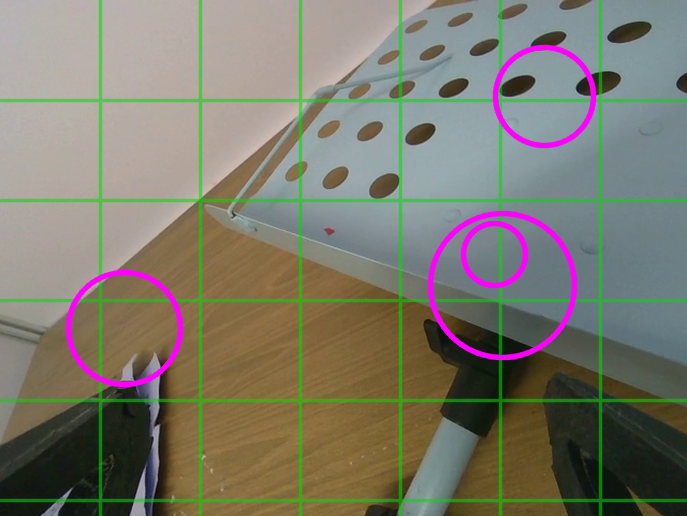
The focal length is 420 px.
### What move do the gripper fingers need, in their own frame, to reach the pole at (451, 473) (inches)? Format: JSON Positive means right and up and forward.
{"right_in": 2.0, "up_in": -4.3, "forward_in": 2.5}

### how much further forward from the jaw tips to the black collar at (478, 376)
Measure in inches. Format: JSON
{"value_in": 3.5}

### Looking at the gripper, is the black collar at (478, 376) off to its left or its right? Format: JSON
{"value": "right"}

